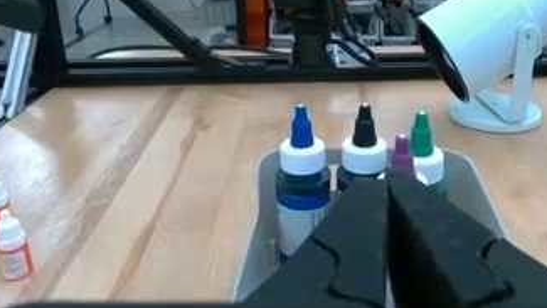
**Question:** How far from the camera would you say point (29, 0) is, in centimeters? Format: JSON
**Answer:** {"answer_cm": 34.1}

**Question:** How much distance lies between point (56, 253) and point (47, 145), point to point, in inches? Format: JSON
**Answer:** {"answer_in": 8.4}

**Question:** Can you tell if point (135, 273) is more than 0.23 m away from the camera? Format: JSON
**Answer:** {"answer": true}

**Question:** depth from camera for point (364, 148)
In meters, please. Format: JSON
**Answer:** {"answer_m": 0.326}

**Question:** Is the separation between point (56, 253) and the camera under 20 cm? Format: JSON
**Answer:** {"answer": false}

